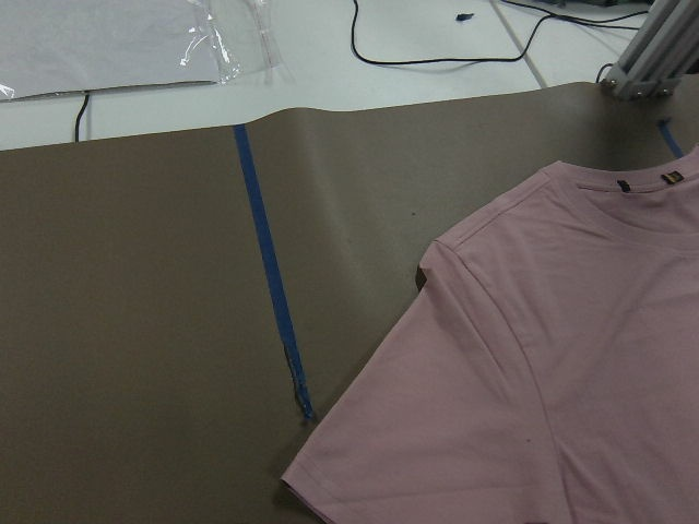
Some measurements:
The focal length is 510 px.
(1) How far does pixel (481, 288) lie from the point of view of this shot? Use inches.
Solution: Approximately 15.0 inches
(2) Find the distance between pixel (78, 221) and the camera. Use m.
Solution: Approximately 0.371 metres
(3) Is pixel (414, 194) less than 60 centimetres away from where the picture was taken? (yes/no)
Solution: Yes
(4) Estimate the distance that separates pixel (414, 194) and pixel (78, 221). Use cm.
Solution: Approximately 25.8 centimetres
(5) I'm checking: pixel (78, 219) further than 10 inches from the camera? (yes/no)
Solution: Yes
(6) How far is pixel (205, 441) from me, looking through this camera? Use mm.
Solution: Approximately 309 millimetres
